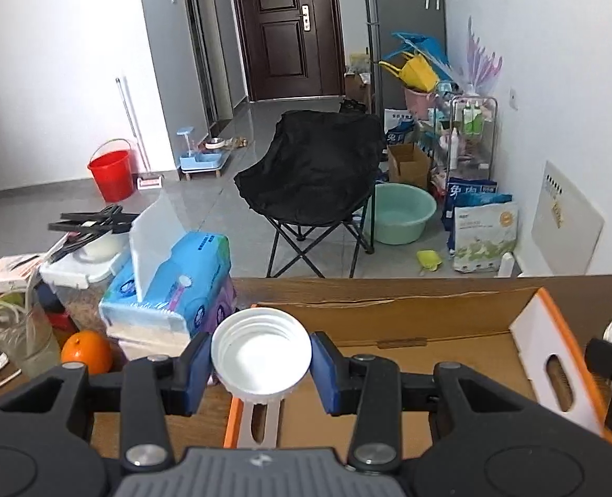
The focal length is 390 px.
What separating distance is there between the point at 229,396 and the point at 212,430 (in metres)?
0.05

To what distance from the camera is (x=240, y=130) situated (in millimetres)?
3527

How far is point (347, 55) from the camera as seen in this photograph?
4.07m

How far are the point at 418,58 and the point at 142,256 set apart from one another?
93.97 inches

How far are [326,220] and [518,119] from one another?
0.98 metres

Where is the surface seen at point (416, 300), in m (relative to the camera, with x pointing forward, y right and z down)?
(0.399, 0.117, 0.055)

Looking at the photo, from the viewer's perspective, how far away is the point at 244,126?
141.76 inches

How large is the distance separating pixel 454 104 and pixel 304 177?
812 millimetres

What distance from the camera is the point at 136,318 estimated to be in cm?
34.4

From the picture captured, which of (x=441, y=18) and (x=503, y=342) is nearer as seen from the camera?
(x=503, y=342)

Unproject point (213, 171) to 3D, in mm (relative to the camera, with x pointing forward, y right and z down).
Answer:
(2668, -644, -547)

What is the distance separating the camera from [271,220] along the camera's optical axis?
146.0 centimetres

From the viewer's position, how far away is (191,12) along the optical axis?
9.470ft

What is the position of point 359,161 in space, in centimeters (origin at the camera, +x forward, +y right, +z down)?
(153.0, 21.5, -34.6)

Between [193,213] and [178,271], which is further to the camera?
[193,213]

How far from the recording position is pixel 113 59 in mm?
2189

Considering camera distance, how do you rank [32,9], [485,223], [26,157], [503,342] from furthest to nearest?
[26,157]
[32,9]
[485,223]
[503,342]

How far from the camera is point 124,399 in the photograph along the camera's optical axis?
0.08 meters

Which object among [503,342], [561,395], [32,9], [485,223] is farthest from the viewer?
[32,9]

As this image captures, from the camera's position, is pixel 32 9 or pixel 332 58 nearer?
pixel 32 9

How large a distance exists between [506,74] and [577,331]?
1540 mm

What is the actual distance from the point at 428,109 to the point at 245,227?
1337 millimetres

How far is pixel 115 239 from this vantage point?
40.5 centimetres
